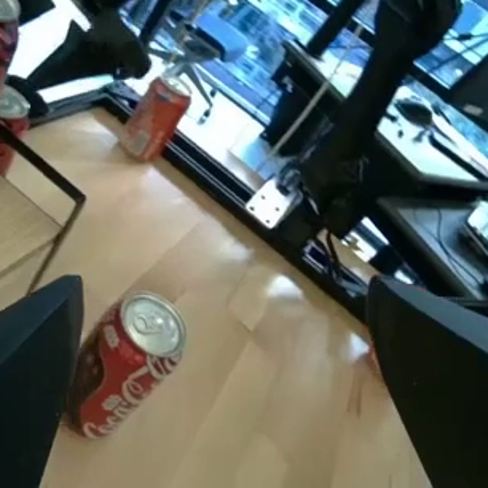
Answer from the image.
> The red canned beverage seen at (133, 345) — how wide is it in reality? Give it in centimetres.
5.9
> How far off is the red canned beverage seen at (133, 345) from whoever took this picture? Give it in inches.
13.8
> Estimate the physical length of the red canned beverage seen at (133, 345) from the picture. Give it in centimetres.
11.4
